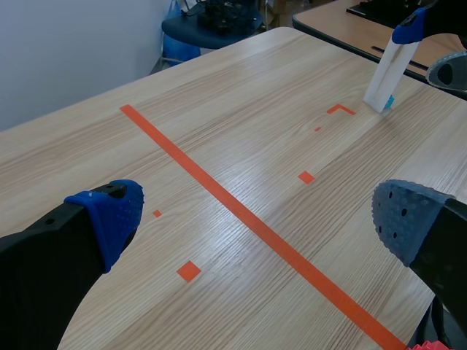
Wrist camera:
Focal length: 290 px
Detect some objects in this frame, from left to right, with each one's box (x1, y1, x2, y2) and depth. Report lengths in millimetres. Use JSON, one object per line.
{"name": "blue chair", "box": [162, 4, 263, 50], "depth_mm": 1350}
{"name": "blue plastic bag", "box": [163, 0, 201, 66], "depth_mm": 1550}

